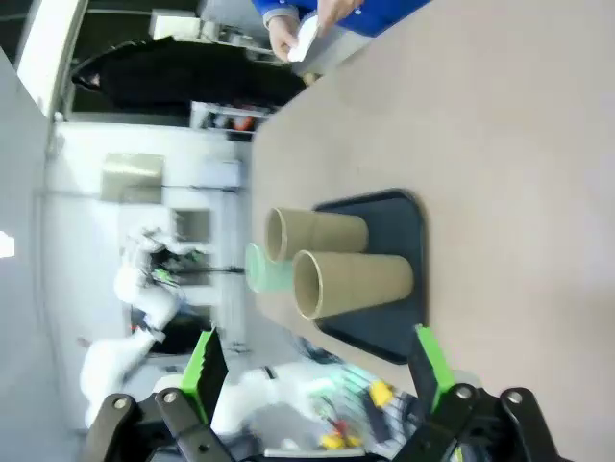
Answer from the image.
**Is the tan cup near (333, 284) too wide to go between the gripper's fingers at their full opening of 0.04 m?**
Yep

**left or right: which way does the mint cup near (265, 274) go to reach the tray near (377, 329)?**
right

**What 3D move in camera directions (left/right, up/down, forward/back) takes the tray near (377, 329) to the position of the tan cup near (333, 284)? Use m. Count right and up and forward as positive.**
[-0.082, 0.096, -0.148]

